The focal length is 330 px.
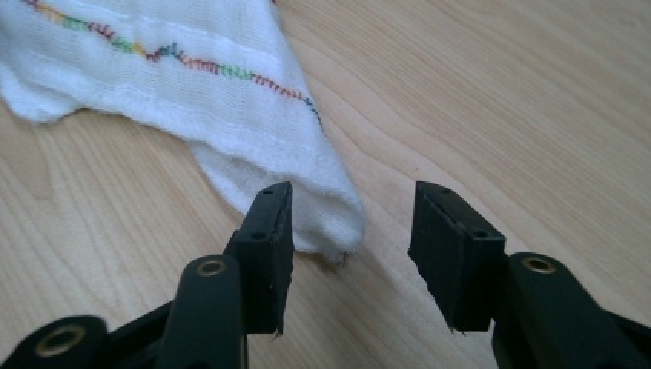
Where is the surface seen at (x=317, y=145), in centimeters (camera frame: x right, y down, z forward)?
(-0.2, -1.4, 11.3)

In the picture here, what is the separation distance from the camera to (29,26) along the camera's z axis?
13.4cm

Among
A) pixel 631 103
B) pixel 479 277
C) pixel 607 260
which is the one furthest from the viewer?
pixel 631 103

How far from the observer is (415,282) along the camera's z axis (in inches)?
4.76

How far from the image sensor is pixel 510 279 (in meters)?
0.064

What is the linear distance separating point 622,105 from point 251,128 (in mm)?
186

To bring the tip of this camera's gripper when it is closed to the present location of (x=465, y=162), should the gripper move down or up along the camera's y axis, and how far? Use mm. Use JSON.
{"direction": "up", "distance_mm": 18}

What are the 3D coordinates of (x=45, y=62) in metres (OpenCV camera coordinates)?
(-0.116, -0.051, 0.138)

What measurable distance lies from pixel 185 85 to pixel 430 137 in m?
0.105

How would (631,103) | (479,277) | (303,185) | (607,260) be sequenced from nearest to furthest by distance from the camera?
1. (479,277)
2. (303,185)
3. (607,260)
4. (631,103)

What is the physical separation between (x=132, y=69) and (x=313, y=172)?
8.3 cm

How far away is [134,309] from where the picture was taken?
109mm

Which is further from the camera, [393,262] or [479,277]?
[393,262]

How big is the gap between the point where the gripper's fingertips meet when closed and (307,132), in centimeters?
3.0

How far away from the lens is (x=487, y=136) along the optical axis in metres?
0.153

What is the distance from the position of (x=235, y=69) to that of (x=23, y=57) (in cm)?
8.9

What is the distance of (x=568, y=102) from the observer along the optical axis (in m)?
0.167

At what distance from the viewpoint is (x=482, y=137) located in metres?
0.153

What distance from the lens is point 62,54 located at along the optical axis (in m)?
0.137

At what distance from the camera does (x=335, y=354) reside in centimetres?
10.8

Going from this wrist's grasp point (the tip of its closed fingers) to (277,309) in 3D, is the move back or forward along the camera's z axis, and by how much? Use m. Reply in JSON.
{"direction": "back", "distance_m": 0.040}

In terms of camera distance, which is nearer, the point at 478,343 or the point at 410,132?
the point at 478,343

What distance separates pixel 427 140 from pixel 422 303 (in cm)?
7.0

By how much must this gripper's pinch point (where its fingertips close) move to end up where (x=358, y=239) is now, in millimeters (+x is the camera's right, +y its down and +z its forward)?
(4, 11, 10)

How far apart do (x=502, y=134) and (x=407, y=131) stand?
0.150ft

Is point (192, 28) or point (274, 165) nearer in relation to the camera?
point (274, 165)

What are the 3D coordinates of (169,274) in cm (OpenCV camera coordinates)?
(-5.3, 3.1, 11.5)
